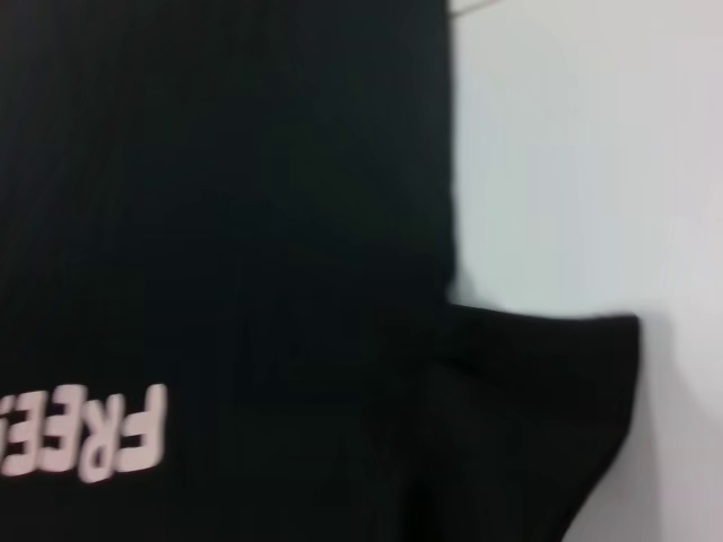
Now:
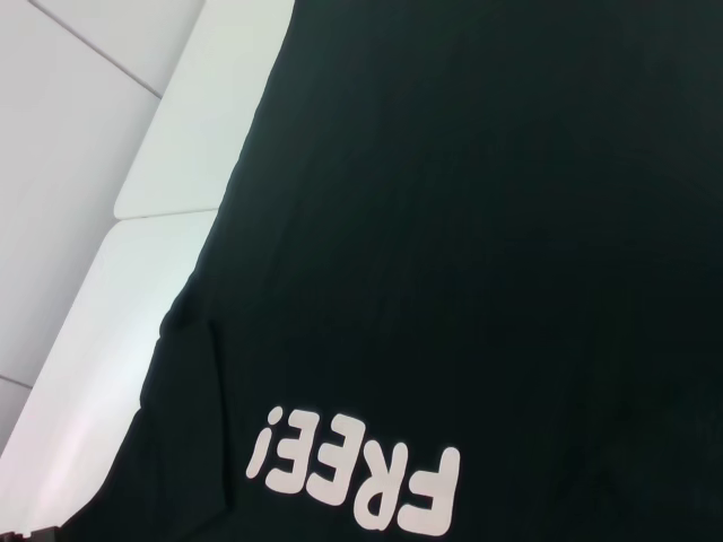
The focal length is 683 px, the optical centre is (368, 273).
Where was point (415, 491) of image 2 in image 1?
[129, 434]
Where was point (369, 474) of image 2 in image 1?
[91, 432]
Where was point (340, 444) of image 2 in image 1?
[63, 412]
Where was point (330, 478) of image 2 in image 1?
[57, 447]
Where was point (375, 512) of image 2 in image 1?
[98, 464]
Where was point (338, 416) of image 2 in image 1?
[60, 387]
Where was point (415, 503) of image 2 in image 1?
[130, 444]
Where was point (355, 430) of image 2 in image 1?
[75, 395]
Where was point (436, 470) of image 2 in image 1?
[146, 408]
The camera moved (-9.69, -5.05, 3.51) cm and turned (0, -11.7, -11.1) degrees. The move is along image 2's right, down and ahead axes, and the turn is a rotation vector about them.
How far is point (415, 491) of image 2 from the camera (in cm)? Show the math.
In image 1: (129, 434)
Lens distortion: small
Corrected for the turn = (129, 434) rotated by (0, 11.7, 11.1) degrees = (252, 392)
Shift in x = 252 − 415 = -163 px
Pixels from centre = 252 − 368 = -116 px
Depth = (focal length × move right − pixels from centre × move ahead) ÷ shift = (683 × (-9.69) − (-116) × 3.51) ÷ (-163) = (-6618.27 − (-407.16)) ÷ (-163) = -6211.11 ÷ (-163) = 38.1 cm
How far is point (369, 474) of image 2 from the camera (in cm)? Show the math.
In image 1: (91, 432)
Lens distortion: small
Corrected for the turn = (91, 432) rotated by (0, 11.7, 11.1) degrees = (219, 382)
Shift in x = 219 − 369 = -150 px
Pixels from centre = 219 − 368 = -149 px
Depth = (focal length × move right − pixels from centre × move ahead) ÷ shift = (683 × (-9.69) − (-149) × 3.51) ÷ (-150) = (-6618.27 − (-522.99)) ÷ (-150) = -6095.28 ÷ (-150) = 40.6 cm
